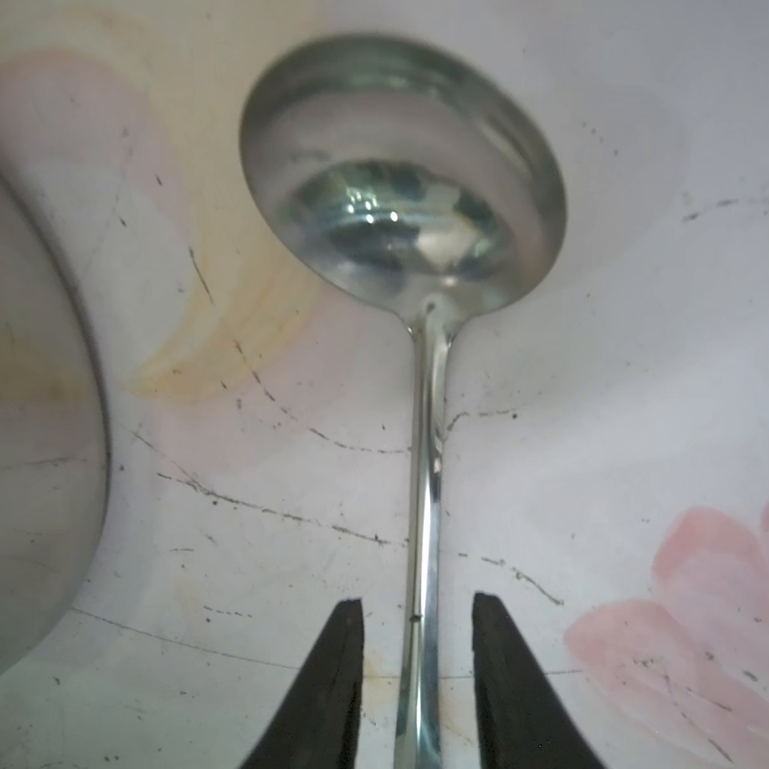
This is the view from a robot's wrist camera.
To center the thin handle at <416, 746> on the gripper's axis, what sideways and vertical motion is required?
0.1 centimetres right, then 10.1 centimetres down
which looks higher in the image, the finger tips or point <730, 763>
the finger tips
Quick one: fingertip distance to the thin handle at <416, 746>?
10.4 centimetres
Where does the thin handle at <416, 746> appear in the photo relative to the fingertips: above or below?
below
